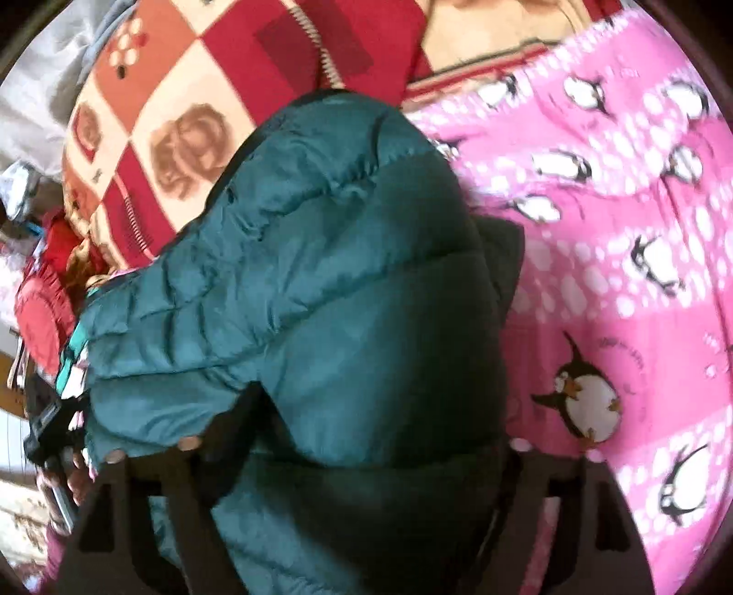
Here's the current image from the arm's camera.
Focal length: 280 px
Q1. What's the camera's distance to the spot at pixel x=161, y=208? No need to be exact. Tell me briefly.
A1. Depth: 41 centimetres.

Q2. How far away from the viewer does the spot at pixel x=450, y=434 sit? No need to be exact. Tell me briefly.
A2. 6 centimetres.

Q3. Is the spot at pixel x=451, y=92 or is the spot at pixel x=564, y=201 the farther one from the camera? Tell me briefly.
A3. That's the spot at pixel x=451, y=92.

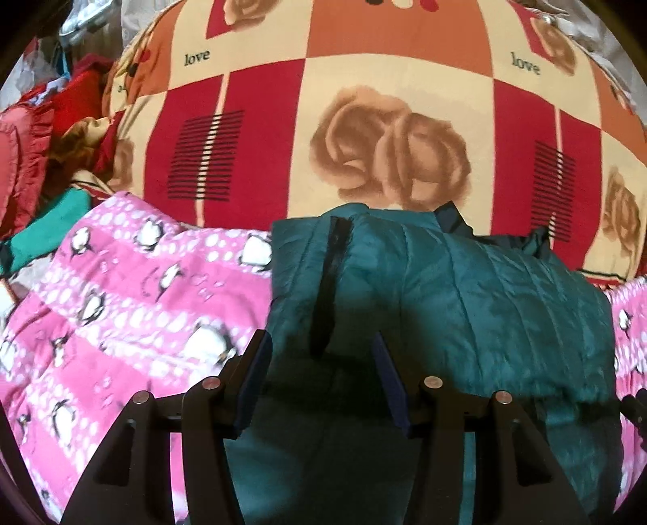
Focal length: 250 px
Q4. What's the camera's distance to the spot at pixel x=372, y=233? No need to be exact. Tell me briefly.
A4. Depth: 17 centimetres.

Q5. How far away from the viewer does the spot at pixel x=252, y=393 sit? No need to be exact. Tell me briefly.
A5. 8 centimetres.

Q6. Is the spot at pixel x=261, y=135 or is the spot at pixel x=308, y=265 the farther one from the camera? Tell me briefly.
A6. That's the spot at pixel x=261, y=135.

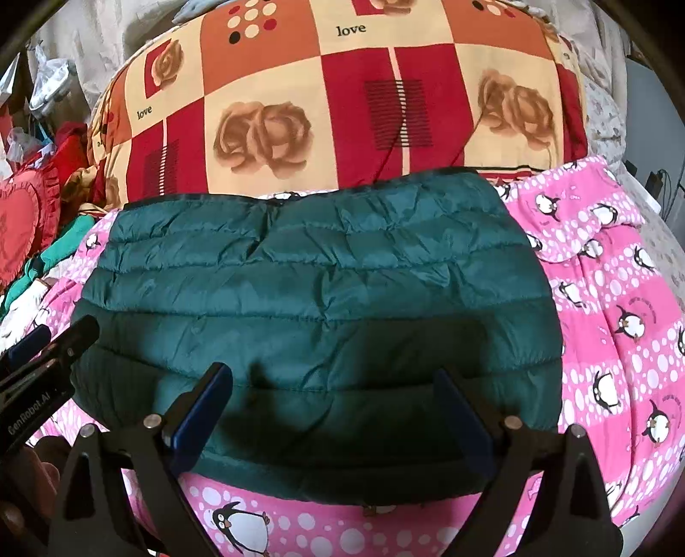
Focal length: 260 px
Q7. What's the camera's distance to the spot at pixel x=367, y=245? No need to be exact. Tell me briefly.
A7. Depth: 19 centimetres.

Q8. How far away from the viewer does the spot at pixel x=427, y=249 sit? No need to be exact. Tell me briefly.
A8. 18 centimetres.

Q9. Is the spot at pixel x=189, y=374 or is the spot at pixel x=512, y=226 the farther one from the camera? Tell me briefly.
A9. That's the spot at pixel x=512, y=226.

